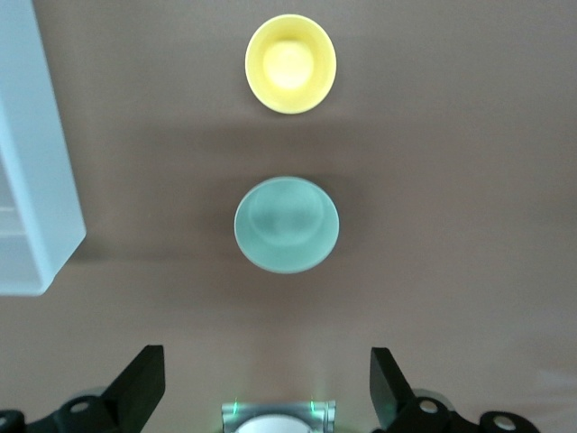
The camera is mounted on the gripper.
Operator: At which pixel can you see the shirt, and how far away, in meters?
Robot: Can't see any shirt.
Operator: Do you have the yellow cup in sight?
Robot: Yes.
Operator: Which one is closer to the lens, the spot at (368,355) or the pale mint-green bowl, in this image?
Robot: The pale mint-green bowl.
